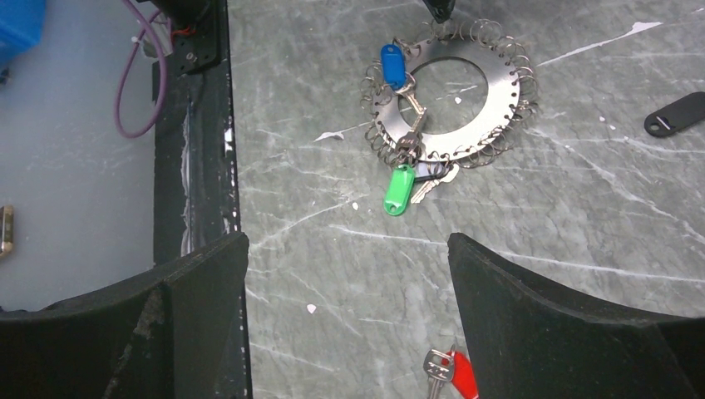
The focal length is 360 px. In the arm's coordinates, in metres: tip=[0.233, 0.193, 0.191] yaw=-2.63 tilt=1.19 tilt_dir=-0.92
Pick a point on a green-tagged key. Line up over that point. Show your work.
Green-tagged key: pixel (402, 174)
Spot straight below the gripper: (422, 277)
Error right in the image ≈ -0.012 m
Error up in the image ≈ 0.095 m
Image right, in the arm's axes = (cos(yaw), sin(yaw)) = (cos(-2.63), sin(-2.63)) = (-0.872, -0.490)
Image up, in the arm's axes = (-sin(yaw), cos(yaw)) = (0.490, -0.872)
Move = error right · image right + error up · image up = -0.012 · (-0.872, -0.490) + 0.095 · (0.490, -0.872) = (0.057, -0.077) m
Target = tip + move = (0.233, 0.193) + (0.057, -0.077) = (0.290, 0.116) m
Distance to move = √(0.057² + (-0.077)²) = 0.096 m
Lined up before moving (within 0.02 m)? 0.096 ≥ 0.02, so no
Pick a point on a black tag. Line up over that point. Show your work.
Black tag: pixel (679, 115)
Spot straight below the gripper: (422, 277)
Error right in the image ≈ 0.209 m
Error up in the image ≈ 0.118 m
Image right, in the arm's axes = (cos(yaw), sin(yaw)) = (cos(-2.63), sin(-2.63)) = (-0.872, -0.490)
Image up, in the arm's axes = (-sin(yaw), cos(yaw)) = (0.490, -0.872)
Move = error right · image right + error up · image up = 0.209 · (-0.872, -0.490) + 0.118 · (0.490, -0.872) = (-0.124, -0.205) m
Target = tip + move = (0.233, 0.193) + (-0.124, -0.205) = (0.109, -0.012) m
Distance to move = √((-0.124)² + (-0.205)²) = 0.240 m
Lined up before moving (within 0.02 m)? 0.240 ≥ 0.02, so no
